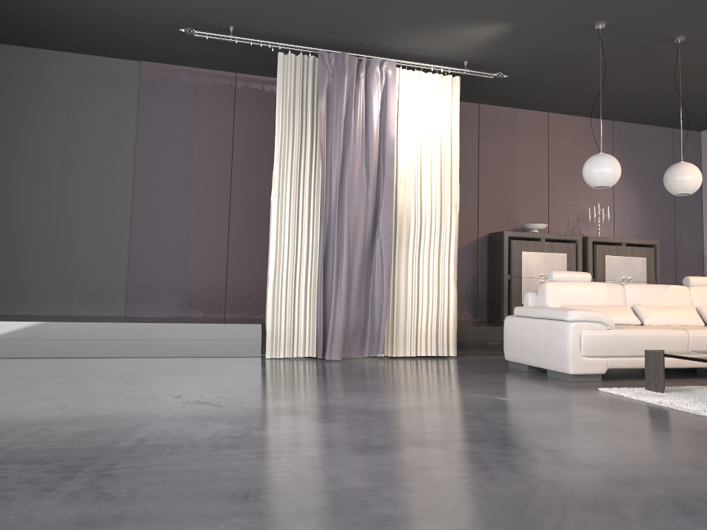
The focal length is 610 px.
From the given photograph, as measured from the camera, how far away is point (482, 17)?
5259mm

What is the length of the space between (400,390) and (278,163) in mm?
2612

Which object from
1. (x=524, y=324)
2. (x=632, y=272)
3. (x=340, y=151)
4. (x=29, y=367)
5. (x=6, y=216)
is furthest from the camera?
(x=632, y=272)

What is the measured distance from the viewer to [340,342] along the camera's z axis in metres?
5.49

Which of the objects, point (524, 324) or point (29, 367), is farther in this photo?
point (524, 324)

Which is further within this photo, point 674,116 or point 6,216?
point 674,116

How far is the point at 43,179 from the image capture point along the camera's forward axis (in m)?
6.15

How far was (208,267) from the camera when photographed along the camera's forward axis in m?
6.53

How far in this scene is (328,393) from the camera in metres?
3.73

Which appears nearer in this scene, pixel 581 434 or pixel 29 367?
pixel 581 434

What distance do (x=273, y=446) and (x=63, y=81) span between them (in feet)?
17.2

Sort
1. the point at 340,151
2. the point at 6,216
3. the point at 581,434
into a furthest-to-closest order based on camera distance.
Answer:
the point at 6,216 → the point at 340,151 → the point at 581,434

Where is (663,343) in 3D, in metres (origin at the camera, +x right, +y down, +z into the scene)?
(2.40, 0.84, 4.72)

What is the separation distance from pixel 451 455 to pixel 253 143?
5.00m

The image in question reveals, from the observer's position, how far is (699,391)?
4.14 meters

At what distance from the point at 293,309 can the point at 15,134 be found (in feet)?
11.0

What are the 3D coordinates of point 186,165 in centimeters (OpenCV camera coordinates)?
(-179, -74, 655)

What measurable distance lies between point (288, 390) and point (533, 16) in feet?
12.2

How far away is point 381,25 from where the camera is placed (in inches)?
216

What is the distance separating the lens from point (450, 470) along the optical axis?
7.17ft

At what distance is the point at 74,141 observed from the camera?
6264 millimetres

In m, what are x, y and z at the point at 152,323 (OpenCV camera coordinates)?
(-1.76, 0.78, 5.38)

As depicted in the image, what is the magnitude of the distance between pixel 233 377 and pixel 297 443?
1875 millimetres
